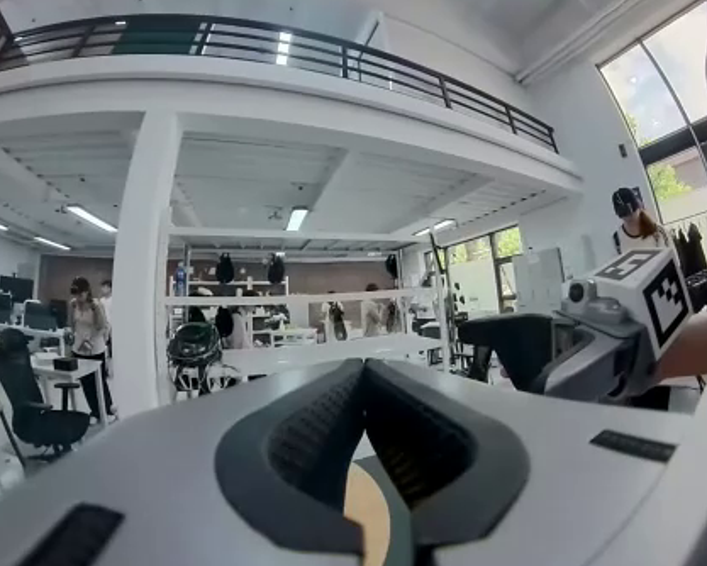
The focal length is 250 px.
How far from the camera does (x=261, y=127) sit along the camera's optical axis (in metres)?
1.575

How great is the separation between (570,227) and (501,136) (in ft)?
8.126

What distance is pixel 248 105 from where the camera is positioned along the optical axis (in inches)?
56.68

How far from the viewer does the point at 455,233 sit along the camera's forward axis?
19.563ft

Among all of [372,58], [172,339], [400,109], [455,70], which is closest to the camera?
[172,339]

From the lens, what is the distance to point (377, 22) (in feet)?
8.704

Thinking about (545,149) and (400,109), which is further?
(545,149)

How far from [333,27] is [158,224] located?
414.2 cm

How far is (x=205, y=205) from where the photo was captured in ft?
11.380

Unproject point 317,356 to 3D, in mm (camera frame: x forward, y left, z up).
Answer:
(1818, 248, -523)

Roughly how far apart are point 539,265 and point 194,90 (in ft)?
16.641

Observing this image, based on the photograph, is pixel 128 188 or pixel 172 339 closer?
pixel 128 188

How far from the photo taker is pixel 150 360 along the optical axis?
124.9 cm

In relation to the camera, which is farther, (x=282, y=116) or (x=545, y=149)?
(x=545, y=149)

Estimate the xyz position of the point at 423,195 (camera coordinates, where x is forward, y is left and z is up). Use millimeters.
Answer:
(3747, -1092, 1341)

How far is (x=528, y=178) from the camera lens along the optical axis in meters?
2.611

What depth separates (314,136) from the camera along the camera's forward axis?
5.730 feet

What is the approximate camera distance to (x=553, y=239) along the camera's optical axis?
3767 mm

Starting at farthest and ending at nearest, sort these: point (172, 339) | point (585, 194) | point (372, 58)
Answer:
point (585, 194) > point (372, 58) > point (172, 339)

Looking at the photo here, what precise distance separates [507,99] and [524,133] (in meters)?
0.836

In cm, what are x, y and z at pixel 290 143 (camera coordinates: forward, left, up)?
(216.2, 61.1, 131.2)

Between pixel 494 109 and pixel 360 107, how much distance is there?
2281mm

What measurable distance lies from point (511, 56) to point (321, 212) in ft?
15.194
